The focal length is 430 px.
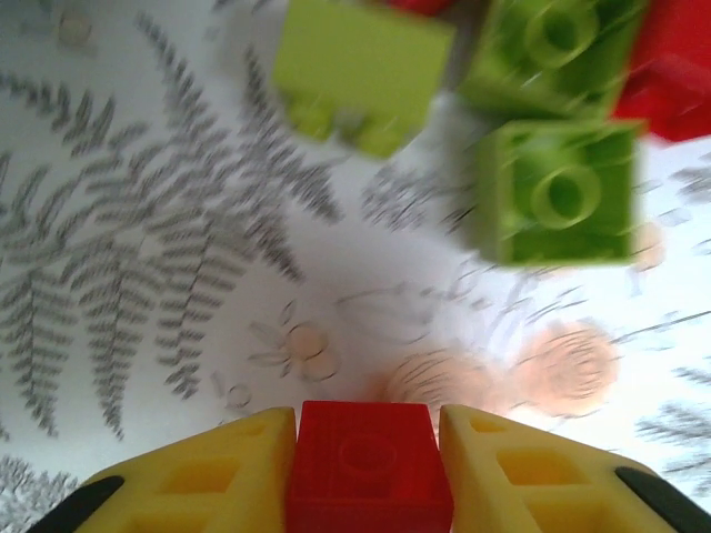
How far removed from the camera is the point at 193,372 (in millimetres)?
119

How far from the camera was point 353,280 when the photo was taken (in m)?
0.119

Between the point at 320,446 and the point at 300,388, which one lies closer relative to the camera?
the point at 320,446

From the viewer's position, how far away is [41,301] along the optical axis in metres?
0.115

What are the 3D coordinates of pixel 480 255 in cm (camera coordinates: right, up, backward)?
(3.3, 0.3, -12.0)

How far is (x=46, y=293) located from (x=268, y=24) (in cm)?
9.2

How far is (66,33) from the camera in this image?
0.108 m

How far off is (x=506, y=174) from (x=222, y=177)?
2.79 inches

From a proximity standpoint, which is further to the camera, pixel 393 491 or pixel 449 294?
pixel 449 294

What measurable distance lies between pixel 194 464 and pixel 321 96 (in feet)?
0.229

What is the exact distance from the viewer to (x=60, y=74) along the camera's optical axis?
4.30 inches

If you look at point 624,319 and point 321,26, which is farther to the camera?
point 624,319

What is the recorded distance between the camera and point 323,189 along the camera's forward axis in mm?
116

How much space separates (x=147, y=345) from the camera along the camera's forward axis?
0.387 ft

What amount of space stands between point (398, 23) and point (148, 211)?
0.255 ft

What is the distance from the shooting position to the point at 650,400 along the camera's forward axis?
0.127 metres

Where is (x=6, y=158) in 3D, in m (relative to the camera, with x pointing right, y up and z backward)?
(-0.091, 0.028, -0.111)
